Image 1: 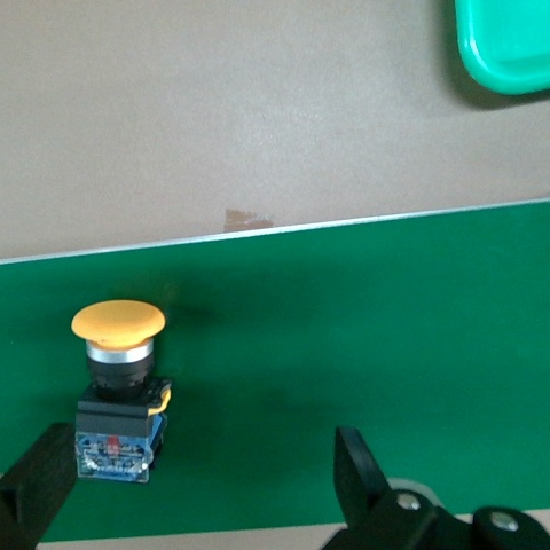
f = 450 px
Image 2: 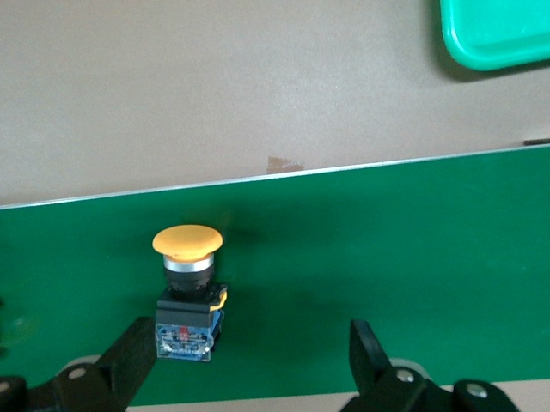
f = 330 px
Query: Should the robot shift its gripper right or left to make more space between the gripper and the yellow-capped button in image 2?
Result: right
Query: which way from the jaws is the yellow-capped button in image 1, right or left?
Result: left
